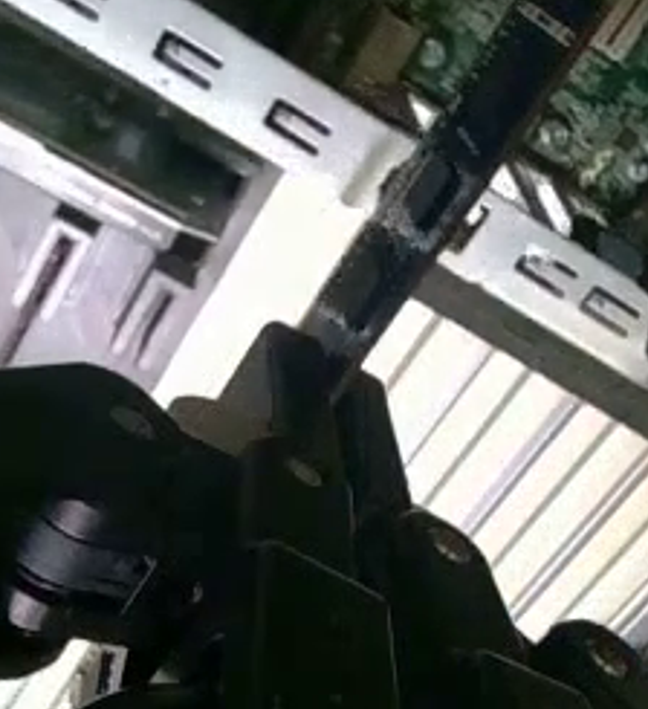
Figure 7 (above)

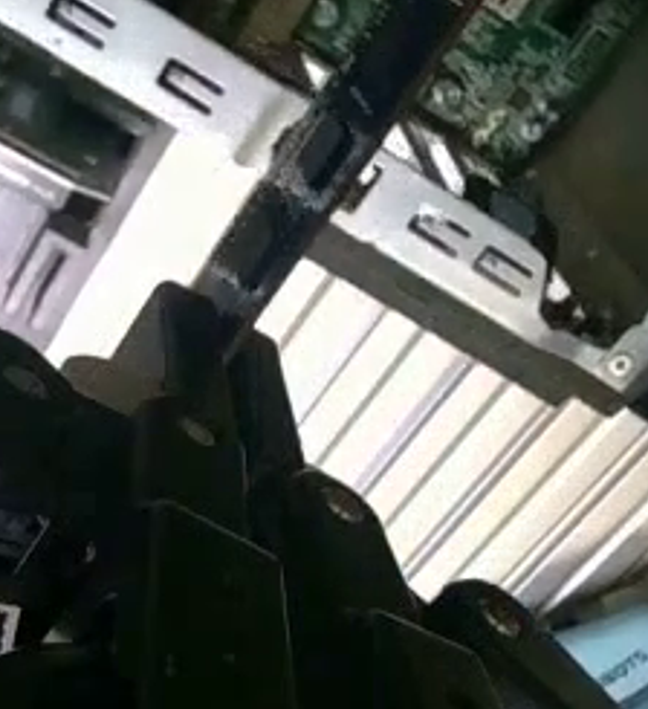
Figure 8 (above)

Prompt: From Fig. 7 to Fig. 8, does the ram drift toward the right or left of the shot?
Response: Left.

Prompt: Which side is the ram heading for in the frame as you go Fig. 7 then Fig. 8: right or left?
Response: Left.

